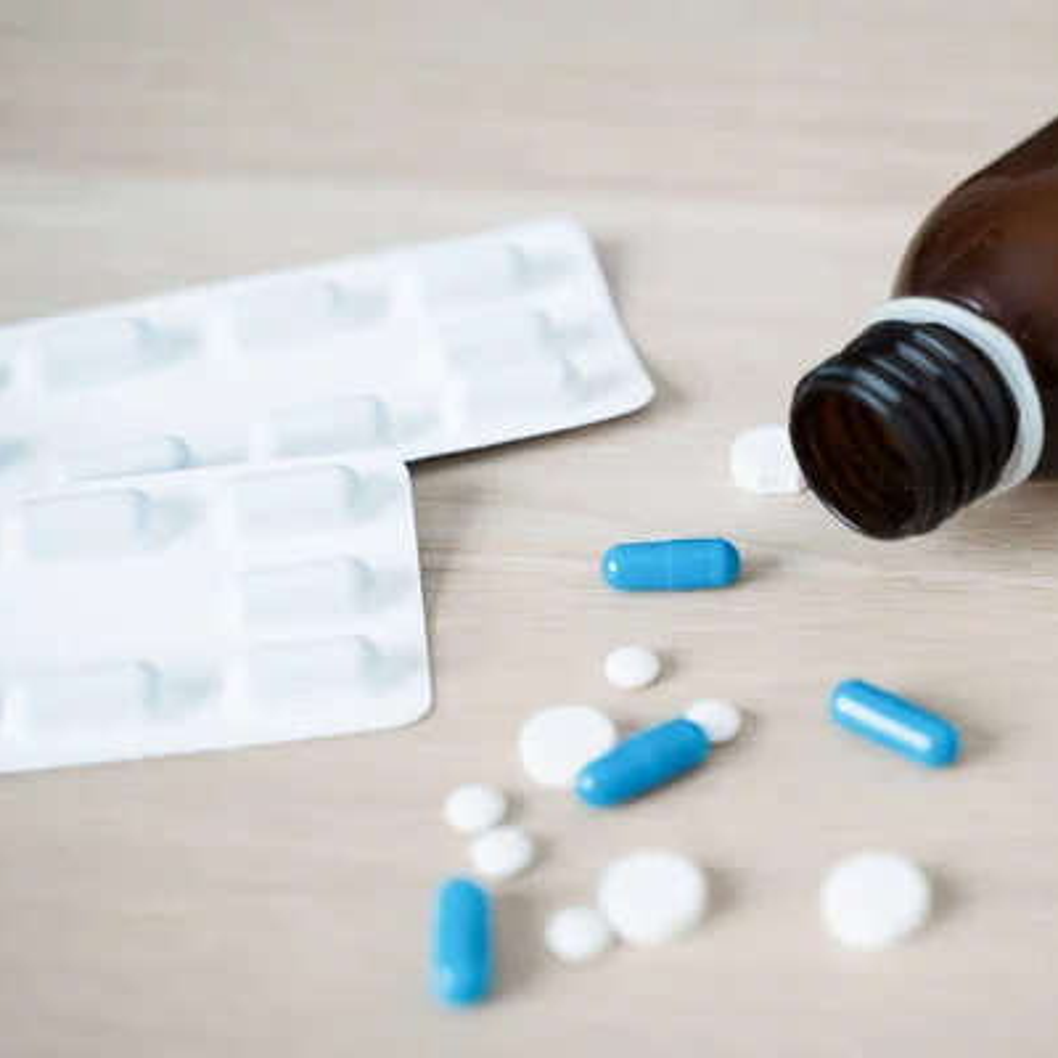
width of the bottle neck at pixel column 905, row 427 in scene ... 2.7cm
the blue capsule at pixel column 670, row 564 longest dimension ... 1.8cm
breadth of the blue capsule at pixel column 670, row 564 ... 0.7cm
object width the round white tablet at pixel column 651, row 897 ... 1.3cm
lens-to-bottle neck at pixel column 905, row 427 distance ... 36.2cm
